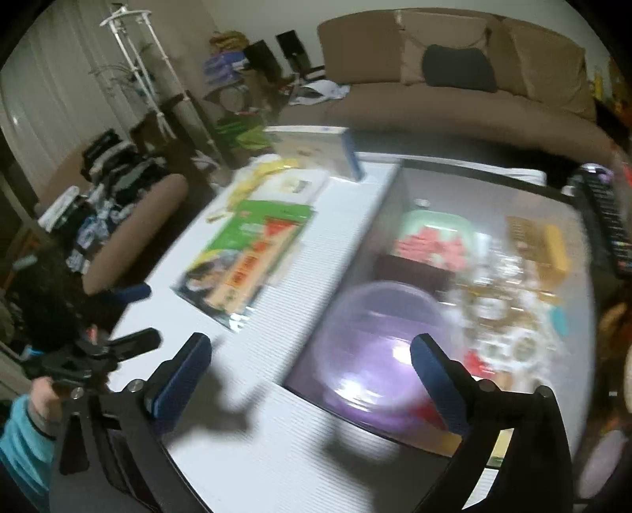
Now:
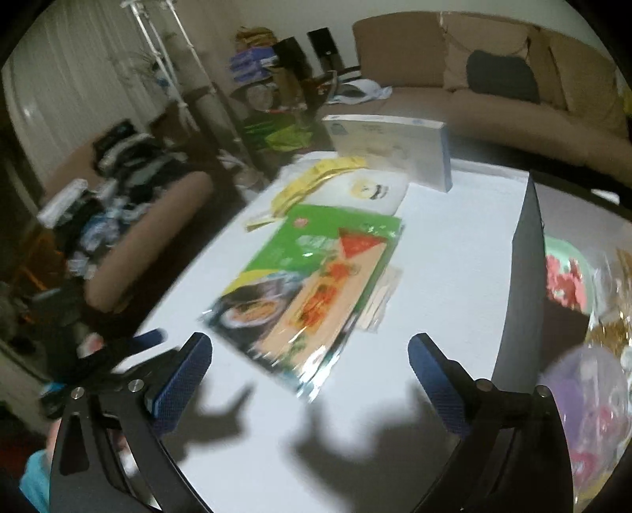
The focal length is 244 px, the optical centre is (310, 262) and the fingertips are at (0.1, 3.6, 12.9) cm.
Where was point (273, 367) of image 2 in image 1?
[214, 312]
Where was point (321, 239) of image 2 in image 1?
[255, 225]
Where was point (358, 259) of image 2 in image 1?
[275, 237]
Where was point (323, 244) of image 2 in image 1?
[255, 229]
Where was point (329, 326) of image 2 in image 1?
[249, 283]
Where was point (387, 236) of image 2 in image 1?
[297, 220]
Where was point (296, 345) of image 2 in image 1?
[228, 296]
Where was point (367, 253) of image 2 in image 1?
[281, 233]
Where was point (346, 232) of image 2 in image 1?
[270, 218]
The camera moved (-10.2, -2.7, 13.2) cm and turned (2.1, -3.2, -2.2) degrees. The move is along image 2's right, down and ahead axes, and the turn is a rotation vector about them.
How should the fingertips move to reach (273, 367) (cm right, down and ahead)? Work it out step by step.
In image 1: (214, 312)
Lens distortion: too large to triangulate
Depth by eye ~ 26.4 cm
Right of the camera ~ -4.3 cm
Down from the camera ~ 12.3 cm
Offset = (right, down, depth) - fingertips = (-4.3, 12.3, 26.4) - (0.1, 3.6, 12.9) = (-4.4, 8.7, 13.5) cm
Between the fingers? no
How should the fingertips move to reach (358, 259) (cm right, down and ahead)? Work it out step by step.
In image 1: (275, 237)
Lens distortion: small
With the camera's turn undone = (275, 237) rotated by (-2.1, 3.2, 2.2) degrees = (290, 245)
Shift in x = 290 - 358 = -68 px
Pixels from centre = 290 - 310 = -20 px
Depth = (focal length * move right - pixels from centre * move ahead) / shift = (244 * (-10.2) - (-20) * 13.2) / (-68) = (-2488.8 - (-264)) / (-68) = -2224.8 / (-68) = 32.7 cm
Right of the camera ~ 6.6 cm
Down from the camera ~ -0.5 cm
Offset = (right, down, depth) - fingertips = (6.6, -0.5, 32.7) - (0.1, 3.6, 12.9) = (6.5, -4.1, 19.8) cm
Between the fingers? no
